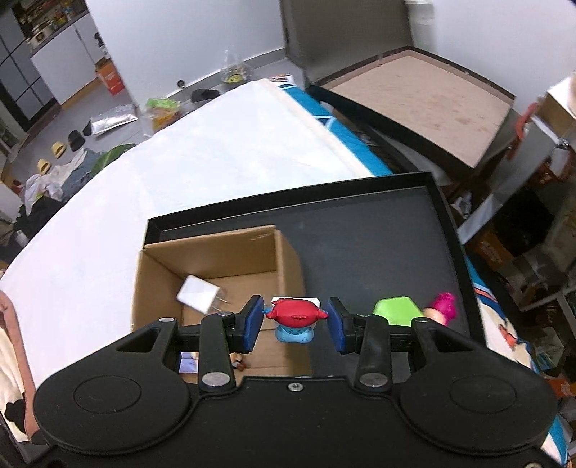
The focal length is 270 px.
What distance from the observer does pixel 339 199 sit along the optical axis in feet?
1.173

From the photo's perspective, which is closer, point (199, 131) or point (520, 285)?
point (199, 131)

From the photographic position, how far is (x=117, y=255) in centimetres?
36.6

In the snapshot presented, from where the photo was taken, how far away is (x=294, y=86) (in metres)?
0.491

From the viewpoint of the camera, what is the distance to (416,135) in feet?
1.239

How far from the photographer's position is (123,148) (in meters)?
1.141

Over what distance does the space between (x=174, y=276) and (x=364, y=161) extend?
0.311 metres

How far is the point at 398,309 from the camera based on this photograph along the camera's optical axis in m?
0.246

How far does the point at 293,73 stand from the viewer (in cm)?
129.1

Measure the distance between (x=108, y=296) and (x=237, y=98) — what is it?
44.1 centimetres

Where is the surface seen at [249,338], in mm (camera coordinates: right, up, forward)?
(-19, -41, 104)

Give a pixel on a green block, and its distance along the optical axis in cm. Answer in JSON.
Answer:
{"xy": [396, 310], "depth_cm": 24.6}

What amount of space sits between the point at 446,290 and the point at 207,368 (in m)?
0.311

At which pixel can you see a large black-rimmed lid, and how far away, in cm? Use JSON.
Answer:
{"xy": [414, 97], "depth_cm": 48.2}

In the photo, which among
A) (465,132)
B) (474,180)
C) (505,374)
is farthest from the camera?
(474,180)

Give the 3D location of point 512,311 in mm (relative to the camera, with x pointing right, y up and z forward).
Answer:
(542, -180, 489)

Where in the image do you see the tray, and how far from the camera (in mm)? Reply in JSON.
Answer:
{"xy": [378, 234], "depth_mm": 332}

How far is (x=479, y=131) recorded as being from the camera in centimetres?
41.8

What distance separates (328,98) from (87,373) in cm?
54.0
